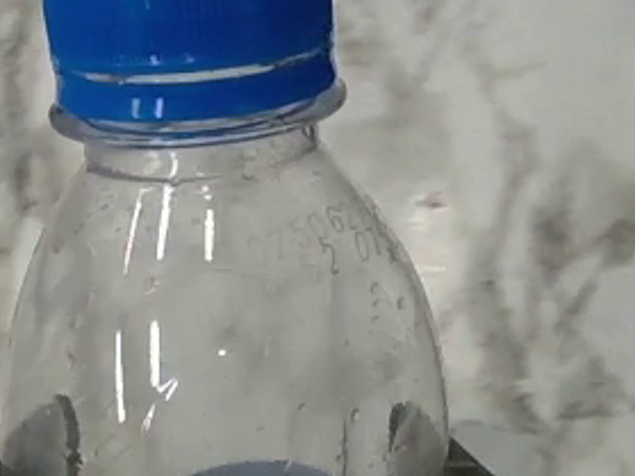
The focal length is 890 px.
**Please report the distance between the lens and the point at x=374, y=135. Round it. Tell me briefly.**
Measured from the camera, the point at x=374, y=135 is 0.38 m away.

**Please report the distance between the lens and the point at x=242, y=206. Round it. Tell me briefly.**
Measured from the camera, the point at x=242, y=206 is 0.09 m away.

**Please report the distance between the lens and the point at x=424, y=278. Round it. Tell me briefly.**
Measured from the camera, the point at x=424, y=278 is 0.35 m away.

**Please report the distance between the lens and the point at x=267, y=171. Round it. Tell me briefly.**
Measured from the camera, the point at x=267, y=171 is 0.09 m away.

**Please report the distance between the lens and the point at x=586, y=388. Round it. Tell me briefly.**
Measured from the camera, the point at x=586, y=388 is 0.32 m away.

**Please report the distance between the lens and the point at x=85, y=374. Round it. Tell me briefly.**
Measured from the camera, the point at x=85, y=374 is 0.10 m away.

